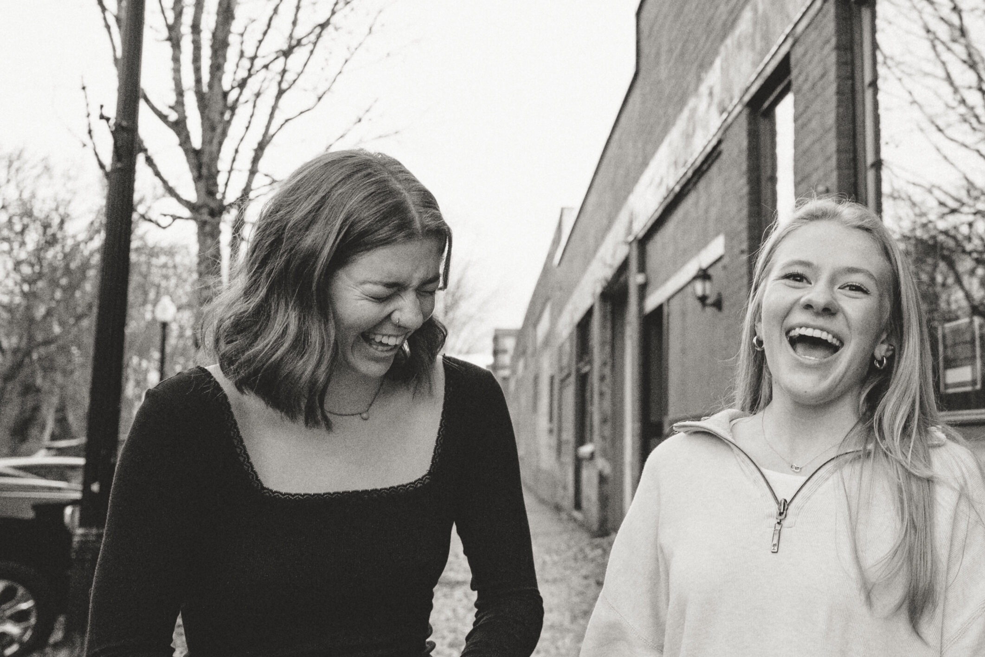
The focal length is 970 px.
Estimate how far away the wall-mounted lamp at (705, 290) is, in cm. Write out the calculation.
Edge pixels: (698, 271), (721, 311)
Actual size ≈ 38.0 cm
Apparent size = √((721 − 698)² + (311 − 271)²) = 46 px
Depth = focal length × actual size / apparent size = 970 × 38.0 / 46 = 801.3 cm
